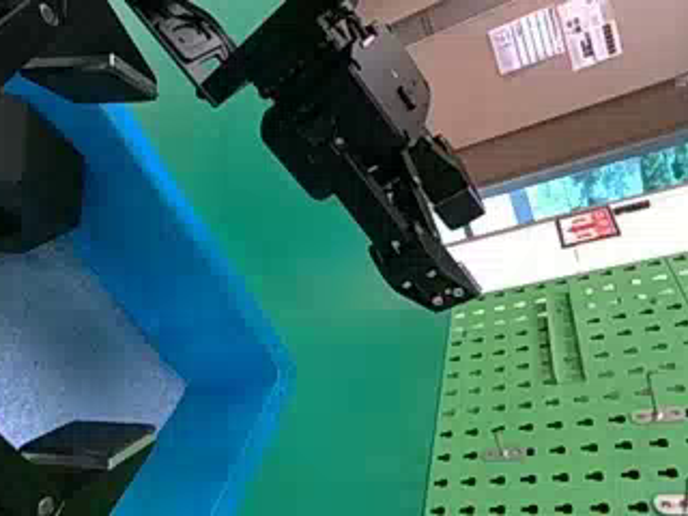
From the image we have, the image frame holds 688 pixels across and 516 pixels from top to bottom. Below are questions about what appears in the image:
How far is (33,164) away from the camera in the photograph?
26.4 cm

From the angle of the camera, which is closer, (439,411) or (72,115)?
(72,115)

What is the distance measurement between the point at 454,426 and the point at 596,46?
2.03m

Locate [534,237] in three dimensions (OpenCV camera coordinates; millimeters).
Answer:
(627, -67, 1486)

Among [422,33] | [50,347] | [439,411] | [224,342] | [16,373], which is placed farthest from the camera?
[422,33]

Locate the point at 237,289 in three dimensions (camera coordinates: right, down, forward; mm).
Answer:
(-76, 23, 341)

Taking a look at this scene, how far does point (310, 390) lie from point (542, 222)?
48.82 inches

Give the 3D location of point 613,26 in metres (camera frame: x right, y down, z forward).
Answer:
(1.230, -1.056, 2.024)

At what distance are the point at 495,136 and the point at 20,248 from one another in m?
2.46

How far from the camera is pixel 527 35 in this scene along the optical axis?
2.16m

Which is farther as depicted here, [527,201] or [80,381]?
[527,201]

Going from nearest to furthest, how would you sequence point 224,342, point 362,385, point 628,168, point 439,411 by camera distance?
point 224,342 → point 362,385 → point 439,411 → point 628,168

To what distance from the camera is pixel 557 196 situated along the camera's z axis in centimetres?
395.5

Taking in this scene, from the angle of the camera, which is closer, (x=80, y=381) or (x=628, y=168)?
(x=80, y=381)

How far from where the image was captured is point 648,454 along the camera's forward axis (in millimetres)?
670

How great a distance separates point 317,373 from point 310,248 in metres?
0.17

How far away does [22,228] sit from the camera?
28.0cm

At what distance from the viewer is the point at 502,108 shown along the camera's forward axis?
235.8cm

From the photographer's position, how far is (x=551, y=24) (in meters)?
2.11

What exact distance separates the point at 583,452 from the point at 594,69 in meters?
2.03

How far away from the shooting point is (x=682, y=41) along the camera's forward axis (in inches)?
77.24

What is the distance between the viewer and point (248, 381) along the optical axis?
0.38 metres

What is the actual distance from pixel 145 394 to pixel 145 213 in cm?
14.2
